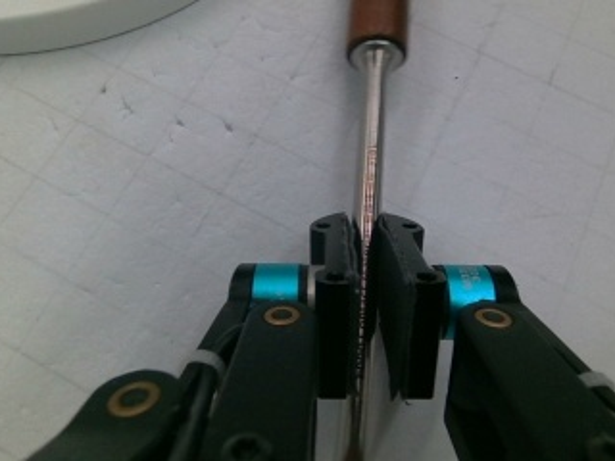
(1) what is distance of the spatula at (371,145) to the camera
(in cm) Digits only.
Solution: 9.8
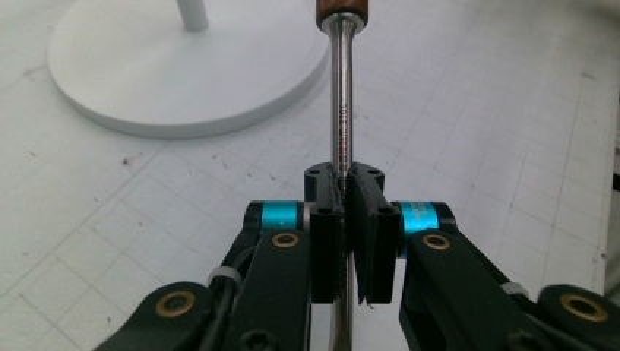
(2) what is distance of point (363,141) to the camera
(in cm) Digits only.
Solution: 20.8
